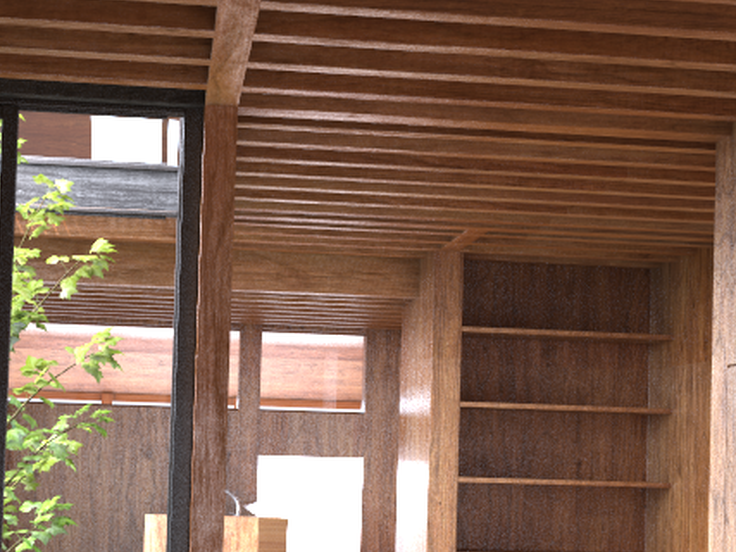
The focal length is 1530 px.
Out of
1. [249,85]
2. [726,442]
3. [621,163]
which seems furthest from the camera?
[621,163]

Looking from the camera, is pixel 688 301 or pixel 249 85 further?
pixel 688 301

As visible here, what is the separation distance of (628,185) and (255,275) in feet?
8.64

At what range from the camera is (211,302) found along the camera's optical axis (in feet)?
15.2

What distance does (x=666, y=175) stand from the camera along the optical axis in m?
5.70

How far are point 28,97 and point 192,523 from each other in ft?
4.52

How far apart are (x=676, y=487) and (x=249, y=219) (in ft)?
8.42

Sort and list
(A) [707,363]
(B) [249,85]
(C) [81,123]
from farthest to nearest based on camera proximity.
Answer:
(A) [707,363], (C) [81,123], (B) [249,85]

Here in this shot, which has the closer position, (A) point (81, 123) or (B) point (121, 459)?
(A) point (81, 123)

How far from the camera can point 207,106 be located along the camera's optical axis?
4.70m

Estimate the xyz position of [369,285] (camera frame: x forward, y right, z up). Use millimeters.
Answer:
(8109, 9, -53)

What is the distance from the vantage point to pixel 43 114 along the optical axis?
6740mm

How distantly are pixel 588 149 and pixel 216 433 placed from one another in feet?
5.65

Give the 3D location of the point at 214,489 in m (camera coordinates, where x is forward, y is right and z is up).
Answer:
(4.57, -0.46, -0.64)

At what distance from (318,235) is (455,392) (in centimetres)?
108

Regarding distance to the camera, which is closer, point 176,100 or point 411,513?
point 176,100

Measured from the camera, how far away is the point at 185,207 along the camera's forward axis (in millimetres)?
4704

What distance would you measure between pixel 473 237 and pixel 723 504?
8.83 ft

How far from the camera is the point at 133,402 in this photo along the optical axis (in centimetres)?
997

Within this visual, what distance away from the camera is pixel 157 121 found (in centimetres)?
680

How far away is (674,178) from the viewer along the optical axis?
570 cm

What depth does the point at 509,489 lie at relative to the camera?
8.03 meters

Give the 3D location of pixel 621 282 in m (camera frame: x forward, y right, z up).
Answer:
(8.25, 1.36, -0.04)
